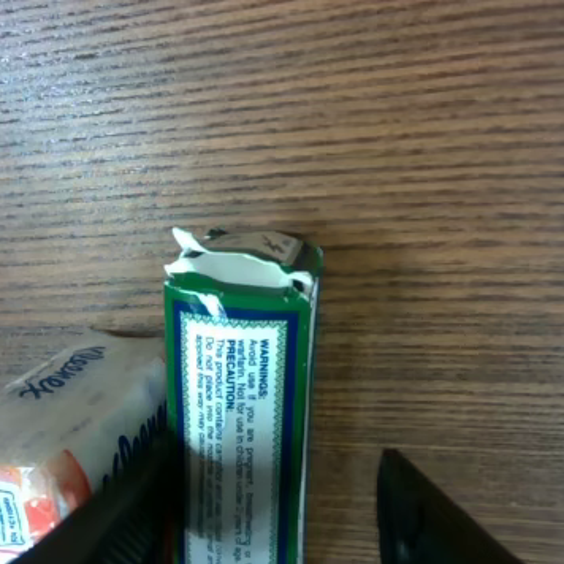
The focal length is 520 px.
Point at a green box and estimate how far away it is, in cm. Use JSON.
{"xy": [241, 276], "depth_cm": 7.9}
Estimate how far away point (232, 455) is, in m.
0.084
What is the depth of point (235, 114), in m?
0.106
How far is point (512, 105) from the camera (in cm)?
9.6
